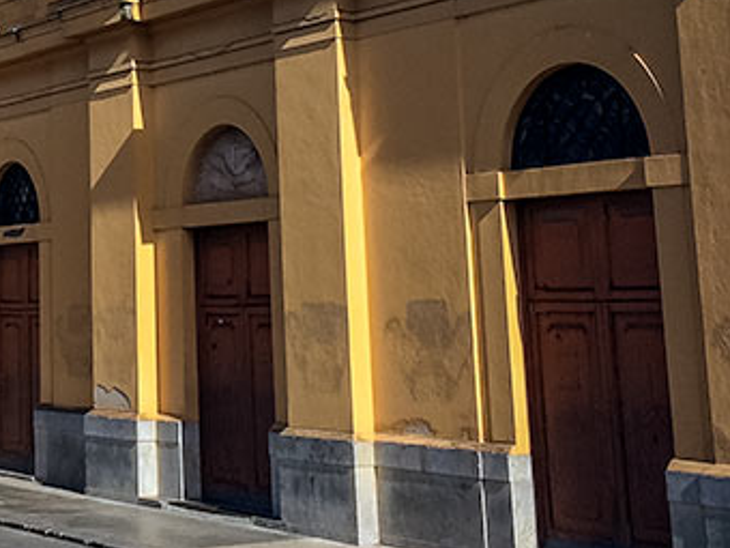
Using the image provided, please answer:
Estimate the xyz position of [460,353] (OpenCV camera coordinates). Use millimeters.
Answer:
(785, 662, 9975)

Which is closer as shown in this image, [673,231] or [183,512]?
[673,231]

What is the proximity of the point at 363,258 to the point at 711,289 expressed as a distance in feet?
11.1

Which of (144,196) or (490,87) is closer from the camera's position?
(490,87)

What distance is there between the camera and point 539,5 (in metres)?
9.64

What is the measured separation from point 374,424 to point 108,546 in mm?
2632

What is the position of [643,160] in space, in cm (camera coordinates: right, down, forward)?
(201, -83, 889)

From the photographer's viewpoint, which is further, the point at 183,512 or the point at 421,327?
the point at 183,512

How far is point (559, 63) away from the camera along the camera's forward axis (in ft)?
31.0

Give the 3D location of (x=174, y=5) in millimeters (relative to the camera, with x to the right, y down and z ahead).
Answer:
(-2037, -2883, 12511)

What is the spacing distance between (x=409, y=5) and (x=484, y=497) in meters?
4.31

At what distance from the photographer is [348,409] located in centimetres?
1058

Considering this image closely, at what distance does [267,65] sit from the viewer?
11834mm

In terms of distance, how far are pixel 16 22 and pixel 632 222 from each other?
9471 millimetres

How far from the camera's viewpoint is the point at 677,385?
8709mm

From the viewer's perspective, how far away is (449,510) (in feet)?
32.7

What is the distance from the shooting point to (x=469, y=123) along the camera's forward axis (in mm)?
10027

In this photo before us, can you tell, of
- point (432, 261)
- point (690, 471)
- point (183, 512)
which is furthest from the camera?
point (183, 512)

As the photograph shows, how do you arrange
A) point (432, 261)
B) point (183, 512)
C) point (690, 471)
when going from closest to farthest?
point (690, 471), point (432, 261), point (183, 512)

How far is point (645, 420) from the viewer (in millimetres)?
9072

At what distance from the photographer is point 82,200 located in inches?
549

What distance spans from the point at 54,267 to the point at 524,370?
272 inches

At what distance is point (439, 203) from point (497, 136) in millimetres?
793
